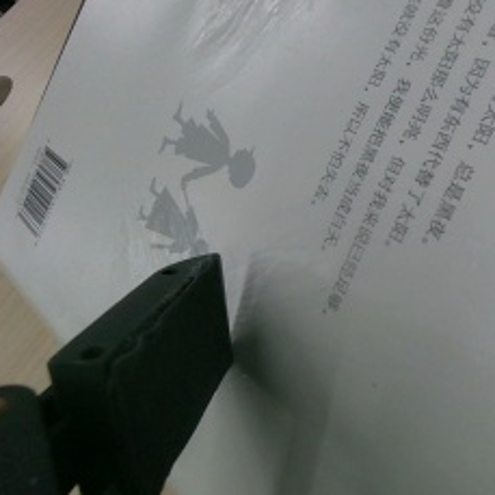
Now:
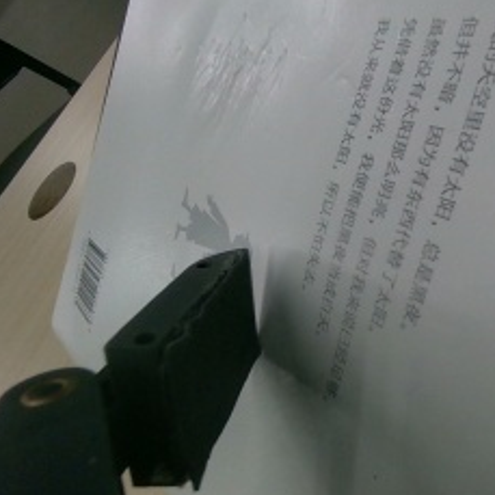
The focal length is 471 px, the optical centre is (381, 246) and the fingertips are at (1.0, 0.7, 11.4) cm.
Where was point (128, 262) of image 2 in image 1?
[94, 181]
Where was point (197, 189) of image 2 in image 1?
[196, 103]
